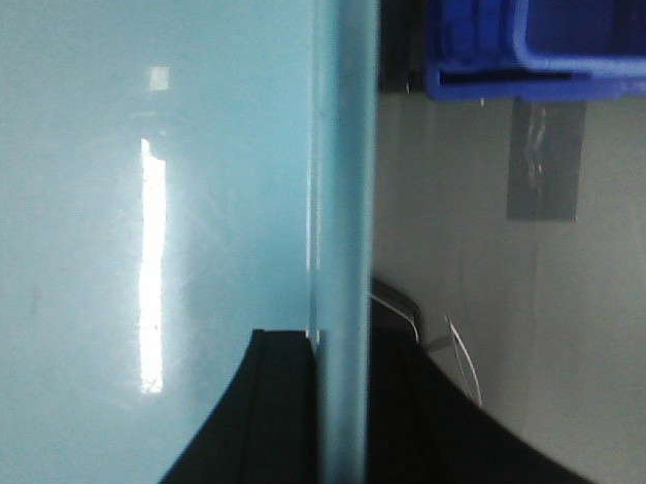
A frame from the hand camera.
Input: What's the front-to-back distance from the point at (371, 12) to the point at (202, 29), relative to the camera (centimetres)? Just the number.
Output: 7.8
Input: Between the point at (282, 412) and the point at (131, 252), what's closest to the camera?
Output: point at (282, 412)
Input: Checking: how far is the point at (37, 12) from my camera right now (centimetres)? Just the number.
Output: 15.2
